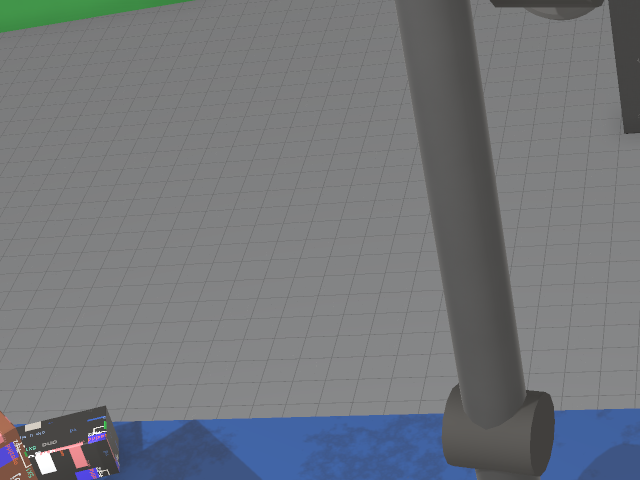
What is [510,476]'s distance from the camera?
115.8 cm

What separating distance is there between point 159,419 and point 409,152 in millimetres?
799

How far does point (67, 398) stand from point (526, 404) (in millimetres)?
1744

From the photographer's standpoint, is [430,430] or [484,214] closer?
[484,214]

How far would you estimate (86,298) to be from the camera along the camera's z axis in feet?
9.844

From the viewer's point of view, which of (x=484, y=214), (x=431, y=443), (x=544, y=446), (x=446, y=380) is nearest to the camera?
(x=484, y=214)

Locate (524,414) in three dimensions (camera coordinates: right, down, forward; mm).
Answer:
(140, 120, 1129)

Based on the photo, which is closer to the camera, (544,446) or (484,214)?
(484,214)

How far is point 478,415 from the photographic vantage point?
3.716 feet

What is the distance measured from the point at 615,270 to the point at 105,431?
1529 millimetres

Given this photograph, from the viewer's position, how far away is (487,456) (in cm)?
114.0

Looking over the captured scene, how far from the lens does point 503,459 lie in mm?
1136

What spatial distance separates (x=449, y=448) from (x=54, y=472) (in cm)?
39.3

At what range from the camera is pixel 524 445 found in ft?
3.690

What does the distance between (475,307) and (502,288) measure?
0.071ft

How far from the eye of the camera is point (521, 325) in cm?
268.2

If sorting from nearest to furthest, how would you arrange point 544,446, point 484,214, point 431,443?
point 484,214 → point 544,446 → point 431,443

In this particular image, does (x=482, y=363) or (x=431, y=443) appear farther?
(x=431, y=443)

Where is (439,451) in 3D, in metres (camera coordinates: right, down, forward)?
(0.097, 0.171, 1.333)

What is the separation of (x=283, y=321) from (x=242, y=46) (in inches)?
40.08

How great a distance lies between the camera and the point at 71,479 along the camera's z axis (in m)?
1.390

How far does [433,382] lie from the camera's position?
2.614 metres

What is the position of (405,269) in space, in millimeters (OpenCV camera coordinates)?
(149, 51, 2870)
